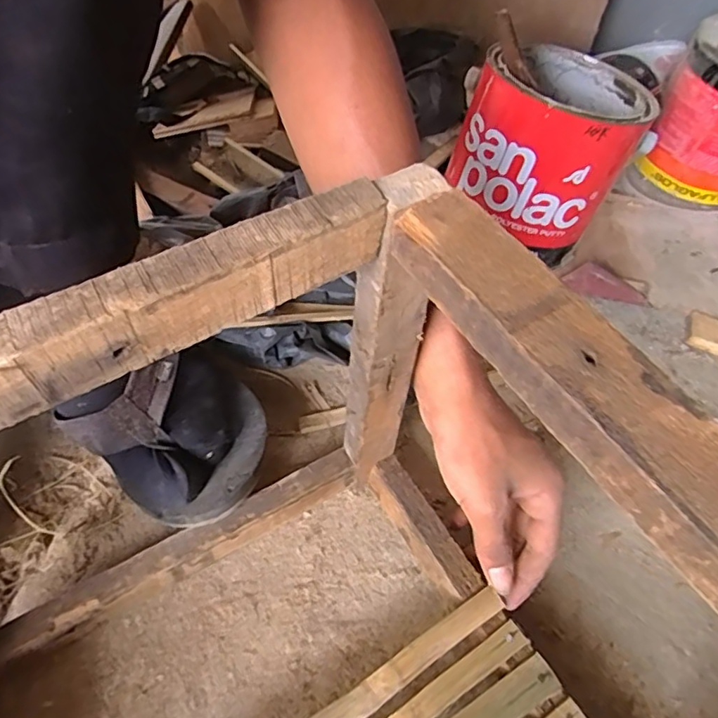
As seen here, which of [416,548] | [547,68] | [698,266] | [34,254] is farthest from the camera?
[698,266]

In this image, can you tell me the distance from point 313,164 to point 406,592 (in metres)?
0.290

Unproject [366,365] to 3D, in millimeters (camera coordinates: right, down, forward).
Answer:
(4, 3, 303)

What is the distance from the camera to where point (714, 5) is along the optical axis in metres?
0.739

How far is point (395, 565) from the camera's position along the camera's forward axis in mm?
404

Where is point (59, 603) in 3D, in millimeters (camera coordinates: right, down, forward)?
(-177, 144, 337)

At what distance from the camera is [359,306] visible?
28.0cm

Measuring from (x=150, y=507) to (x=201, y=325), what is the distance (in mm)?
219

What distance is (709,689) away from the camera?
38.4 centimetres

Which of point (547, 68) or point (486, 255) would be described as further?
point (547, 68)

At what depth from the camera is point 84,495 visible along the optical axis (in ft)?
1.422

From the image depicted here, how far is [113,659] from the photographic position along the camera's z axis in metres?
0.353

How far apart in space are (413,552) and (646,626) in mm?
167

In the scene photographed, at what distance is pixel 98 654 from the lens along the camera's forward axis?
35.3 cm

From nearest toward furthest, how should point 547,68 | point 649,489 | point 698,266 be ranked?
1. point 649,489
2. point 547,68
3. point 698,266

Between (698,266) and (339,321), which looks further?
(698,266)

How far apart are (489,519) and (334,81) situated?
0.852 ft

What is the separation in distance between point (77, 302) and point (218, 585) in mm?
268

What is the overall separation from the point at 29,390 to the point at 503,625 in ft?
0.984

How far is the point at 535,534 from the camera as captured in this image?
0.353 m

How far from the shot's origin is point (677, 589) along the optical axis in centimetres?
41.6

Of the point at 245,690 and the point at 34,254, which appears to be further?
the point at 245,690

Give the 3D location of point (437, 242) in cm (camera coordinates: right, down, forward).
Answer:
(2.9, -4.3, 20.5)
